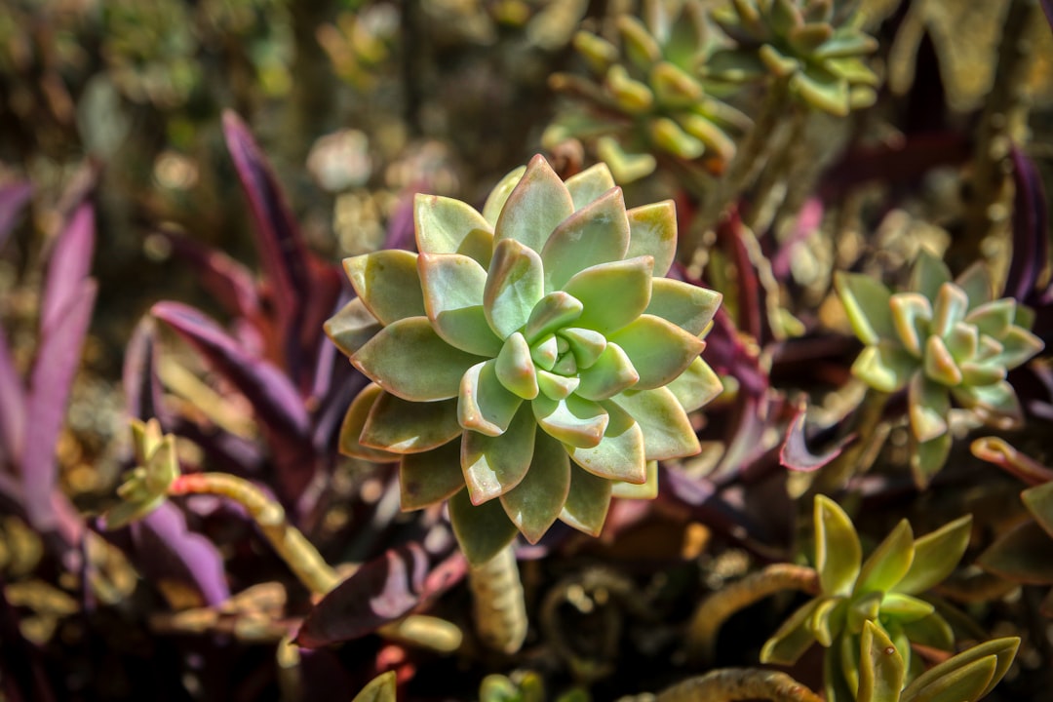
- In the real world, how wide is the small succulent rosette located at <527, 355>?
- 3.7 inches
- In the real world, how wide is the thick fleshy leaf located at <413, 361>?
- 0.8 inches
- Tell me the distance from the viewpoint to the small succulent rosette located at <527, 355>.
- 12.2 inches
- Could you figure out which of the purple leaf located at <53, 400> and the thick fleshy leaf located at <413, 361> is farther away?
- the purple leaf
